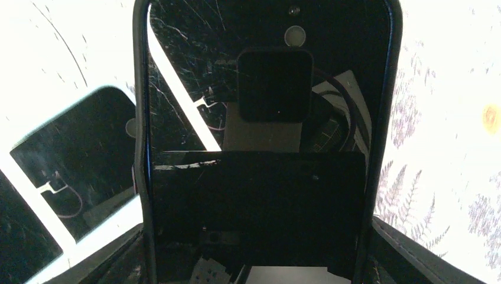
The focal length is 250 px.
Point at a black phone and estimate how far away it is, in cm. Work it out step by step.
Pixel: (265, 74)
Edge pixels: (136, 142), (384, 142)
Size in pixels = 384 − 136 = 248 px
Actual size ≈ 7.4 cm
Distance = focal length × actual size / size in pixels = 250 × 7.4 / 248 = 7.5 cm
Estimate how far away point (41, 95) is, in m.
0.160
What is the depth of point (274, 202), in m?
0.079
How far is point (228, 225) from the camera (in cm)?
8.0
